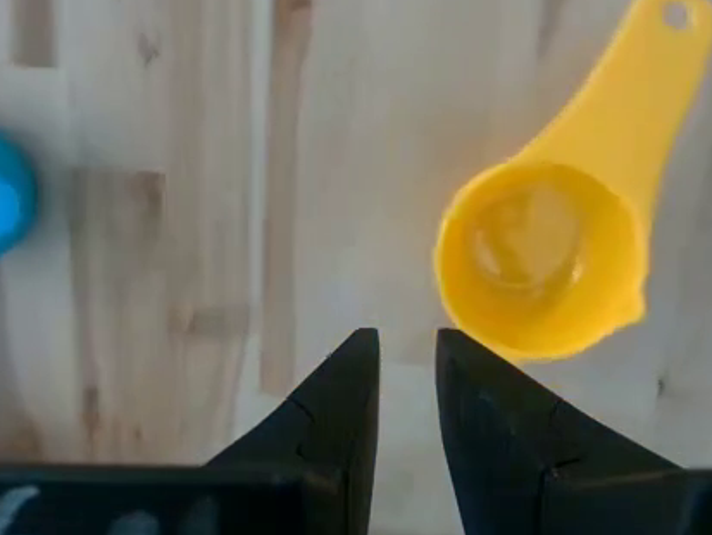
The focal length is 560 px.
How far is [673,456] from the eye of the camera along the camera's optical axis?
0.250m

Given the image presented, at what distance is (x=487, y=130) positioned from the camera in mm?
220

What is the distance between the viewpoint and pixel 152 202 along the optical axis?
23.9 cm

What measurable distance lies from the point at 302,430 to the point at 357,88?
0.585 ft

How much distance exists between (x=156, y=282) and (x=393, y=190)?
0.113m

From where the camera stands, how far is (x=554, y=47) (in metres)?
0.209

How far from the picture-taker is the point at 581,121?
17.9 cm

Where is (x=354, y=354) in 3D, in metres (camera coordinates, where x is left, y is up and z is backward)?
(0.000, -0.014, -0.092)

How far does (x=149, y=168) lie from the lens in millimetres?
236

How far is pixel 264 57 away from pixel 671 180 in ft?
0.553

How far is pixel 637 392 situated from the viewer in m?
0.243

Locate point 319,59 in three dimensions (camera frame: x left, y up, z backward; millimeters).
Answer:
(14, 82, -218)

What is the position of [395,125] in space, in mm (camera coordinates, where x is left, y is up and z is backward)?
(-16, 57, -222)

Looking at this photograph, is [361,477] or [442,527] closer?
[361,477]

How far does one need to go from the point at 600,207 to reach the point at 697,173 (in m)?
0.058

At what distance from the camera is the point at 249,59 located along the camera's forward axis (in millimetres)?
221

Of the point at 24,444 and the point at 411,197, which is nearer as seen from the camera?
the point at 411,197

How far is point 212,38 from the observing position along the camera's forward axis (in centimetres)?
22.0

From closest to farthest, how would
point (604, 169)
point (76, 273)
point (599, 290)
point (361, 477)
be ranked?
point (361, 477) → point (604, 169) → point (599, 290) → point (76, 273)

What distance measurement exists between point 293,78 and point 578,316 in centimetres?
14.3

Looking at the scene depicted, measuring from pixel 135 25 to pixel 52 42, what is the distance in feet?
0.119

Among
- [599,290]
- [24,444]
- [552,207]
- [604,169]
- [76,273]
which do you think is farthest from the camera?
[24,444]

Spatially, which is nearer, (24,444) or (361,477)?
(361,477)
